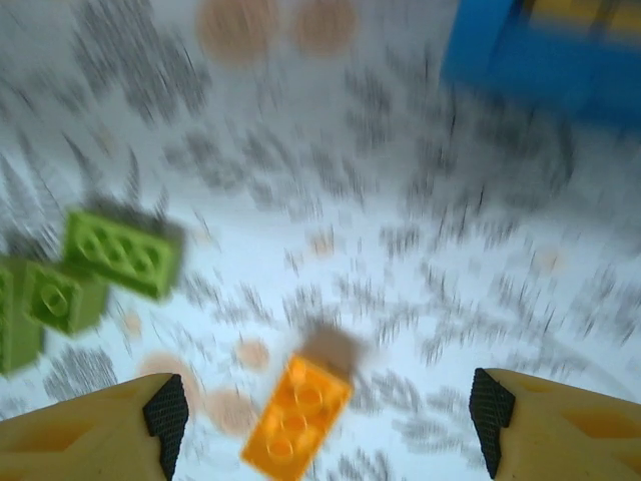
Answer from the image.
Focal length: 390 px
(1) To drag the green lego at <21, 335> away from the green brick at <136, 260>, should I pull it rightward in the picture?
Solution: No
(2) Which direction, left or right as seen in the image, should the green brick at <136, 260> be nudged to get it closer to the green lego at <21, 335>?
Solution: Left
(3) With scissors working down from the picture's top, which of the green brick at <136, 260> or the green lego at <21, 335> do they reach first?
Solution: The green brick
